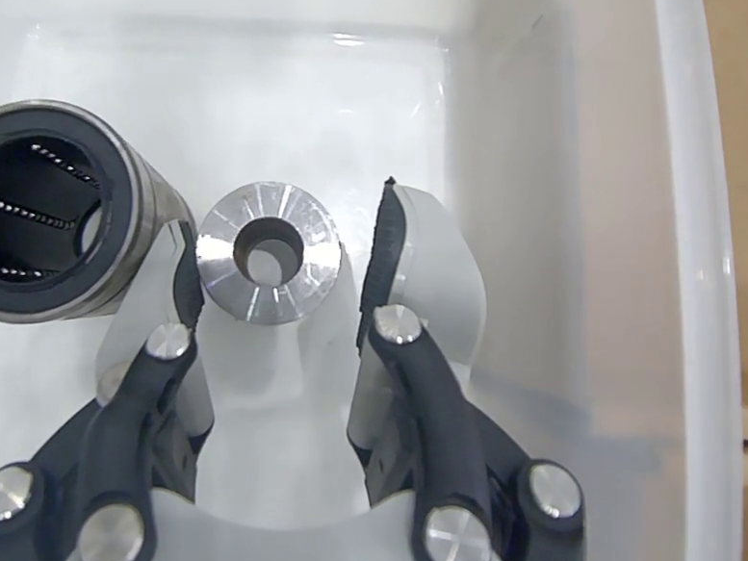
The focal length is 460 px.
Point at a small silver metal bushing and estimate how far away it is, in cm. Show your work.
Pixel: (294, 285)
Edges: (217, 202), (319, 304)
Apparent size = √((319 - 217)² + (304 - 202)²) = 144 px
True size ≈ 3.9 cm
Distance from the camera = focal length × true size / apparent size = 460 × 3.9 / 144 = 12.5 cm
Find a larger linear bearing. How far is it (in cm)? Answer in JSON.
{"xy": [29, 209], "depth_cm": 12.5}
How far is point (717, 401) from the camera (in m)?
0.07
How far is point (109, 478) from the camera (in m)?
0.06
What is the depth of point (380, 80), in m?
0.19
